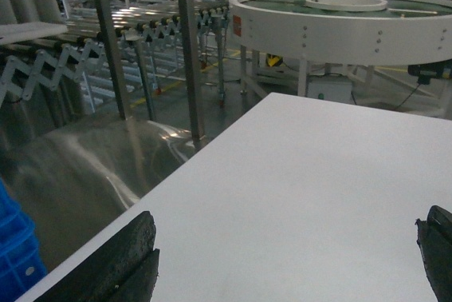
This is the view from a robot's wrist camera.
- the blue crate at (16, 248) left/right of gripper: Left.
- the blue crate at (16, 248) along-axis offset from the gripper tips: 19.4 centimetres.
